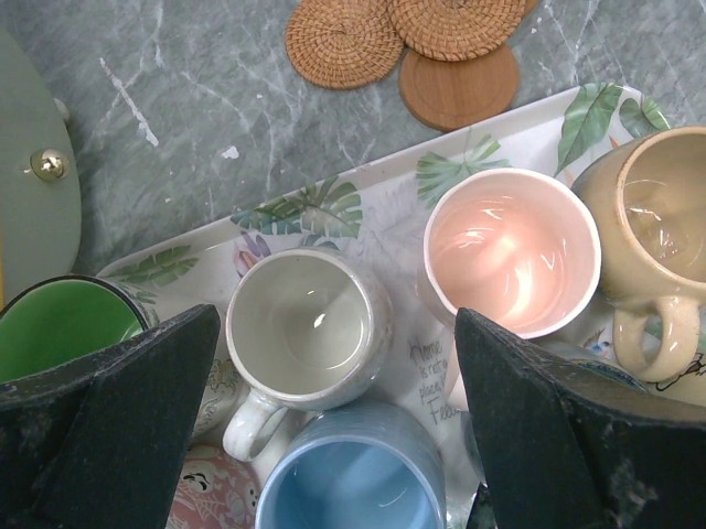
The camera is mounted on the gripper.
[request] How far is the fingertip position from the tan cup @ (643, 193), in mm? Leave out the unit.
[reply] 237
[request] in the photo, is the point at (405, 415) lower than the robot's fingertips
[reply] yes
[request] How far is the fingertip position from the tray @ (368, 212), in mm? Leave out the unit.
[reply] 180
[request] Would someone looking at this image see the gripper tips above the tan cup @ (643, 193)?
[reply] no
